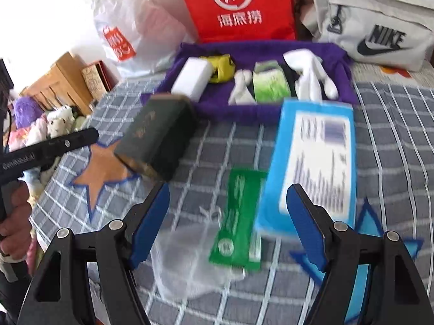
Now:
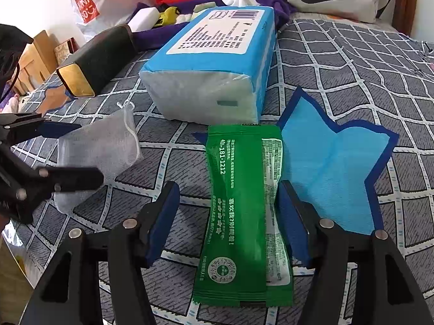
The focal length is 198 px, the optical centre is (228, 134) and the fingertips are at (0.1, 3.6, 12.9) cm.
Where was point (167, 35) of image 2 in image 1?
[233, 114]
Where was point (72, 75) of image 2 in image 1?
[136, 162]
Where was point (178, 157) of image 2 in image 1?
[281, 277]
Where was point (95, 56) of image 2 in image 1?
[162, 146]
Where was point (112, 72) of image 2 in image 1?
[178, 151]
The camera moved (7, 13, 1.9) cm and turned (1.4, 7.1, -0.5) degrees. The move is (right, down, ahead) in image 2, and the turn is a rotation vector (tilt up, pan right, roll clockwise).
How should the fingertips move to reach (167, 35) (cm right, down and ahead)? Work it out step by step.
Match in image 1: (233, 114)
Lens distortion: too large to triangulate
Depth by eye ~ 26.4 cm
Right of the camera ~ -9.4 cm
Down from the camera ~ -15.2 cm
Offset = (right, down, depth) - fingertips = (-9.4, -15.2, 26.4) - (0.1, 3.6, 12.9) = (-9.5, -18.8, 13.5) cm
Between the fingers? no
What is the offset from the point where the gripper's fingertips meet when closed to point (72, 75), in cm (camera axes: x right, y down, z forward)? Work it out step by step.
Match in image 1: (136, 162)
Lens distortion: too large to triangulate
Depth by eye ~ 20.6 cm
Right of the camera ~ -22.1 cm
Down from the camera ~ -8.4 cm
Offset = (right, down, depth) - fingertips = (-22.1, -8.4, 20.6) - (0.1, 3.6, 12.9) = (-22.2, -12.0, 7.7) cm
Between the fingers? no
